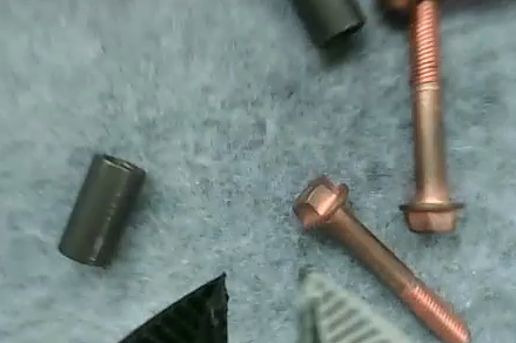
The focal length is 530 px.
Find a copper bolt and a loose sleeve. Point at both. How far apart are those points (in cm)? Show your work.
Copper bolt: at (380, 263), depth ≈ 17.5 cm
Loose sleeve: at (101, 212), depth ≈ 16.7 cm
Difference in the image plane ≈ 9.1 cm
Depth difference = 17.5 - 16.7 = 0.8 cm
Straight-line distance = sqrt(difference in the image plane^2 + depth difference^2) = sqrt(9.1^2 + 0.8^2) = 9.1 cm
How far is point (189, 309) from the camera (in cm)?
12.1
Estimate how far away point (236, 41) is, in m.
0.178
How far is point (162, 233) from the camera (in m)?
0.183
